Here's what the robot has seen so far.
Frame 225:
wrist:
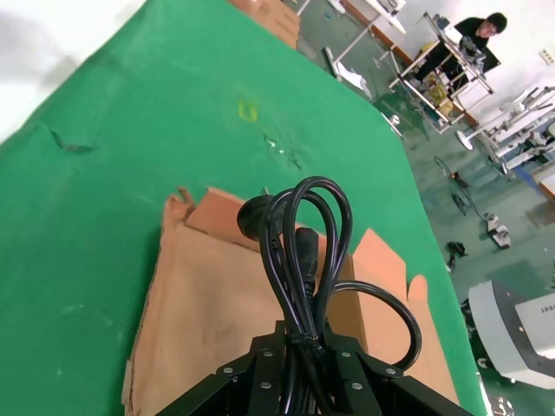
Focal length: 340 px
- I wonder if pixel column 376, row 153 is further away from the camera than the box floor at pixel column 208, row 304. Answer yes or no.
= yes
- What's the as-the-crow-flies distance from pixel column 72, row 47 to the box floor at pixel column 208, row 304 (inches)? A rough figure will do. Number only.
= 12
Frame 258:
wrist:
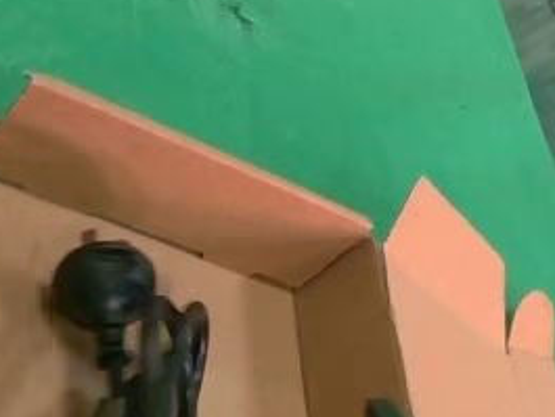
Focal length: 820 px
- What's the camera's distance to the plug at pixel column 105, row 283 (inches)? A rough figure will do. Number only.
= 11
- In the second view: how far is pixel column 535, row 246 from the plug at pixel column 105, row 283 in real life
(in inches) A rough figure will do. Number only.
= 16
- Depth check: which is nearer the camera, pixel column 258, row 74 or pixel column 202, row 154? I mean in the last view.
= pixel column 202, row 154
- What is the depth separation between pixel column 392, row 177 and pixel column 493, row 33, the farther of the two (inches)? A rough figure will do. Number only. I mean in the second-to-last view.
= 121
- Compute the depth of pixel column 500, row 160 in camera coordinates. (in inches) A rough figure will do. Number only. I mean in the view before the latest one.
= 204
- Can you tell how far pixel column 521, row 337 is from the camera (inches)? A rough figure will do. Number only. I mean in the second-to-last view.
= 74
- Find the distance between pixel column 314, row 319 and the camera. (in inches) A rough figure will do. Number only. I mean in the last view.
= 15
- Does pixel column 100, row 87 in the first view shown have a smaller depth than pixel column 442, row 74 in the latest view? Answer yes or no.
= yes
